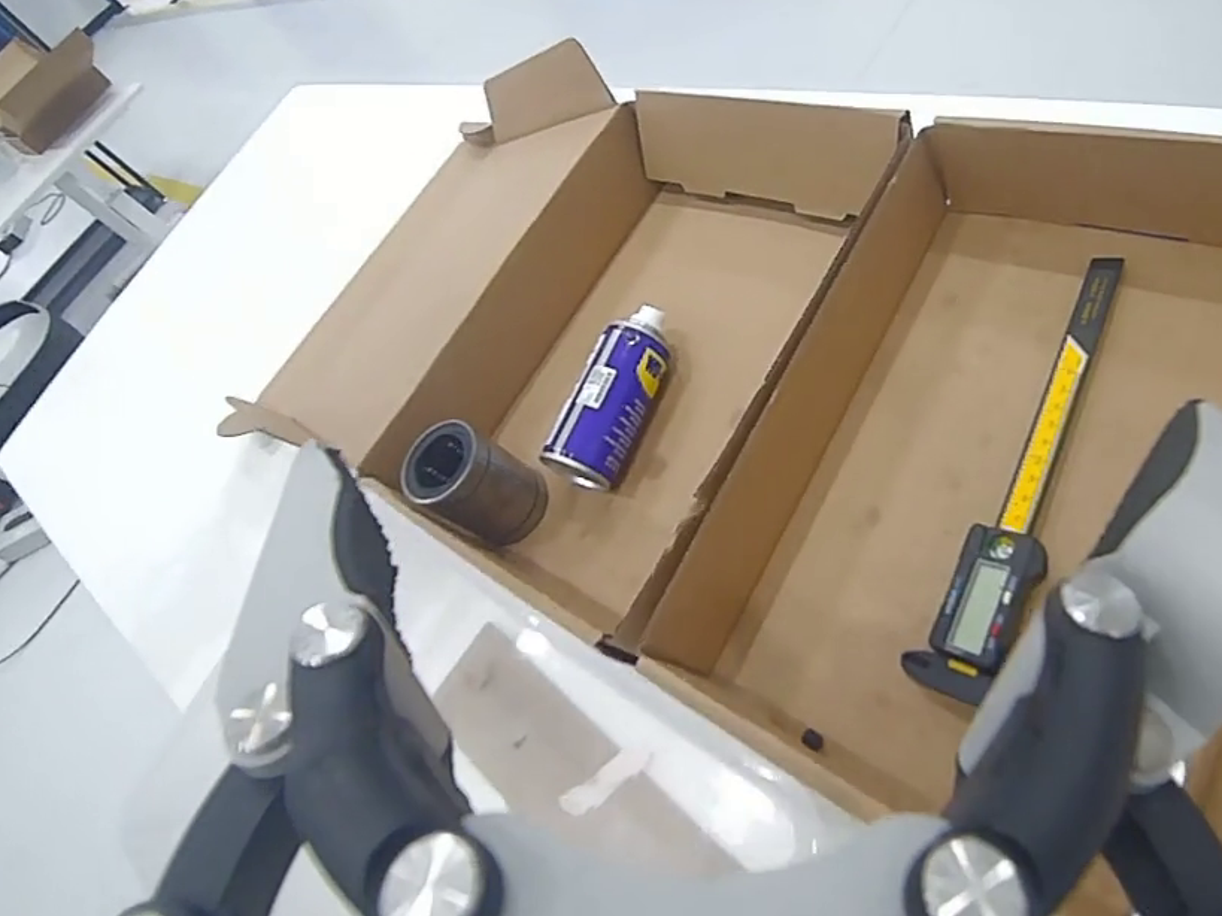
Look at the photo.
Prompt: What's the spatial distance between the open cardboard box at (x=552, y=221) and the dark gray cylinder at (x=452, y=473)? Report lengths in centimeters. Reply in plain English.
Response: I get 18.5 cm.

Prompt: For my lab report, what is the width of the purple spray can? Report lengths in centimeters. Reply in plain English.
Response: Probably around 4.4 cm.

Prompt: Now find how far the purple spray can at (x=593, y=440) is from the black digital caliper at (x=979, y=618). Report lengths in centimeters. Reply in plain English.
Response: Looks like 21.6 cm.

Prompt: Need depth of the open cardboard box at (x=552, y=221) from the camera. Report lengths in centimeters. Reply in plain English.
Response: 48.7 cm, roughly.

